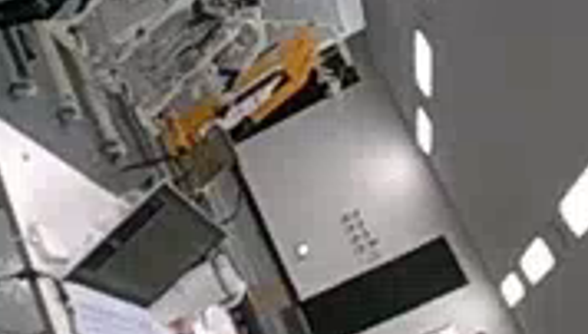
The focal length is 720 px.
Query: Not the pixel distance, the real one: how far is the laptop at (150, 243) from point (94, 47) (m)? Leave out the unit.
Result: 4.4
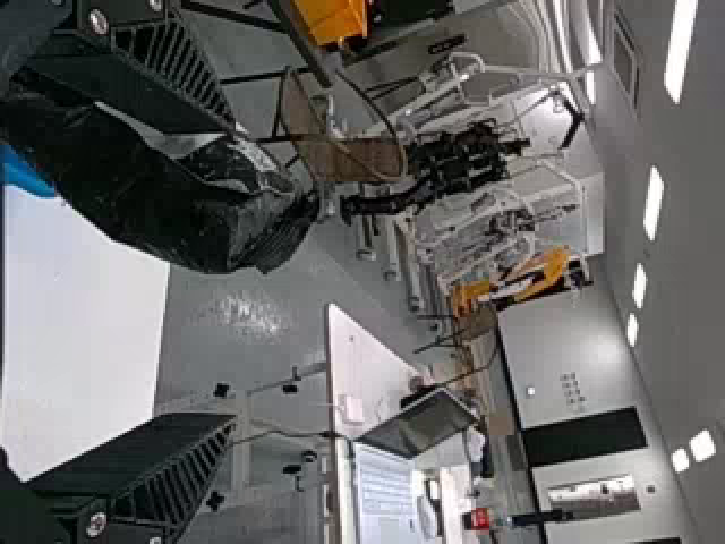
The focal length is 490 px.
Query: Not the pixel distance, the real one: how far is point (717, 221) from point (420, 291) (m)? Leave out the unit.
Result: 2.7
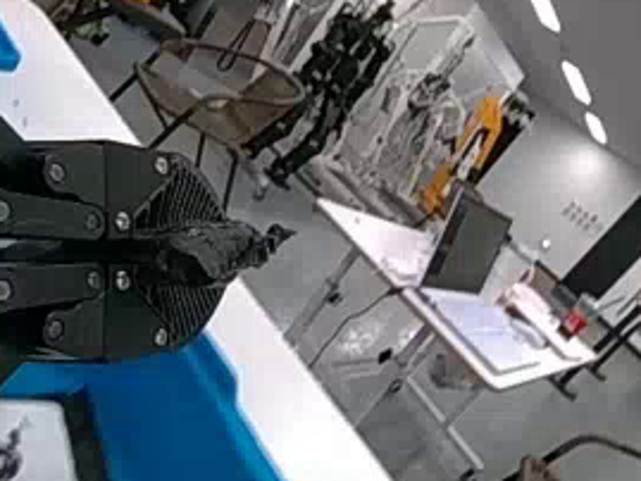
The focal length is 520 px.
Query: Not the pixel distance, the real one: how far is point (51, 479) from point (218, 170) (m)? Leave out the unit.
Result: 2.9
